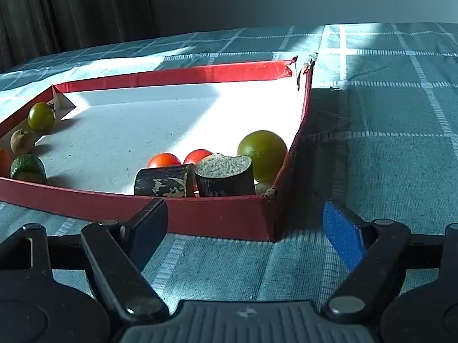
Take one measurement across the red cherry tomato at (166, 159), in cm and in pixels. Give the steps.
Real span ≈ 2.1 cm
Edges: (149, 160), (179, 159)
Span in pixels = √((179 − 149)² + (160 − 159)²) = 30 px
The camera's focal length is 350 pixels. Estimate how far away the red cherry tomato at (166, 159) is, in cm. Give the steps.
Depth = focal length × real span / span in pixels = 350 × 2.1 / 30 = 24.5 cm
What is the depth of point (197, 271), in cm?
17.3
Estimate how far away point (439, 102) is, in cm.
29.0
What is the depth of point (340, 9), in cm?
103.9
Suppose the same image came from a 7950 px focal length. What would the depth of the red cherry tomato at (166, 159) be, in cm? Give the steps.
Depth = focal length × real span / span in pixels = 7950 × 2.1 / 30 = 556.5 cm
